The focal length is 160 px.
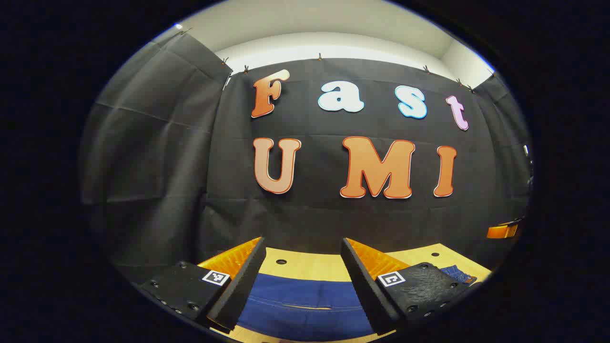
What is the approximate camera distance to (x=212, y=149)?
1.897ft

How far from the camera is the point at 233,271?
6.9 centimetres

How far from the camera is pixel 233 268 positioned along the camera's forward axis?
7.2 centimetres
